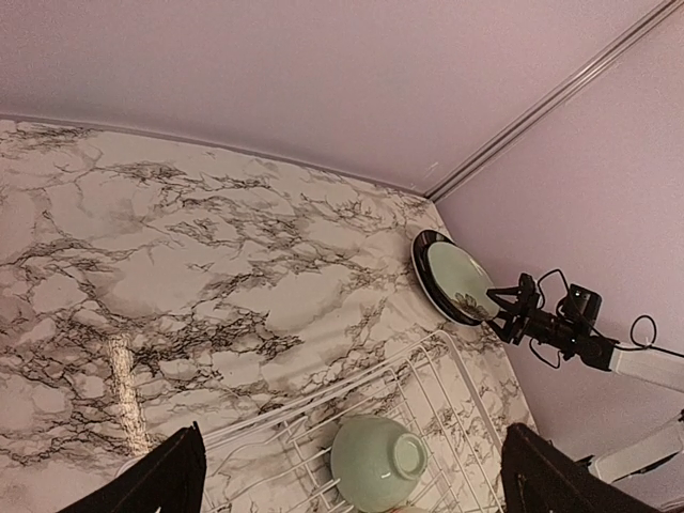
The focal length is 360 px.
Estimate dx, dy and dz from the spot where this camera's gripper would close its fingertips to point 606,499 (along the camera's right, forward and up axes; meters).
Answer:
(0.051, -0.044, 0.006)

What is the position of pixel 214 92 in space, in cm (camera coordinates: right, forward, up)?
(-19.3, 45.2, 24.5)

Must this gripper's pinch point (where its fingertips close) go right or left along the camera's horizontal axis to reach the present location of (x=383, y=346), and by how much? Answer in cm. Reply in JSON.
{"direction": "right", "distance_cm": 5.0}

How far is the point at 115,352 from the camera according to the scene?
0.29 m

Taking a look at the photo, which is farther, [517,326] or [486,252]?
[486,252]

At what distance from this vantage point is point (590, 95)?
2.189 ft

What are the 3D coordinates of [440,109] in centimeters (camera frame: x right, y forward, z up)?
(18.5, 66.7, 31.0)

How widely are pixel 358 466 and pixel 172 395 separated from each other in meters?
0.20

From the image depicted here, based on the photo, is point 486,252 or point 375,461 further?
point 486,252

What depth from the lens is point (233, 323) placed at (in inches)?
15.43

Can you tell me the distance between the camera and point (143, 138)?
0.43m

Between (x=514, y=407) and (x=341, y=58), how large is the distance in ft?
2.49

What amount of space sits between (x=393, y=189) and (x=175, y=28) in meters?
0.60

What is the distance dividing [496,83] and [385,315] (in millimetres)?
520

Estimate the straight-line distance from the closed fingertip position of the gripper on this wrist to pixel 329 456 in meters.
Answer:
0.33

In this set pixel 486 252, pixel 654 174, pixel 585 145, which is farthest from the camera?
pixel 486 252

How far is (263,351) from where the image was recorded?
0.40 meters

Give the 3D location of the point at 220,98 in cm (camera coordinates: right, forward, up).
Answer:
(-18.8, 46.9, 24.1)

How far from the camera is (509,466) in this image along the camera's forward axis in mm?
86

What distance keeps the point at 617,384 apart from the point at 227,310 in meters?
0.80

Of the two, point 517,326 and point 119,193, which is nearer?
point 119,193

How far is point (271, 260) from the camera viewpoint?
1.575 ft

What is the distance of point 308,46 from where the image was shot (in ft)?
1.46

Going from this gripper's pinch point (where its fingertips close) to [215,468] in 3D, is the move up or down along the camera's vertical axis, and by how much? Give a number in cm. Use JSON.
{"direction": "down", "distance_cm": 14.2}

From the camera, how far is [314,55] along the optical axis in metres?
0.46

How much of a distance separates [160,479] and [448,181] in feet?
3.15

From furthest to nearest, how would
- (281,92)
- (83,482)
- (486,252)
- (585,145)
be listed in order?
1. (486,252)
2. (585,145)
3. (281,92)
4. (83,482)
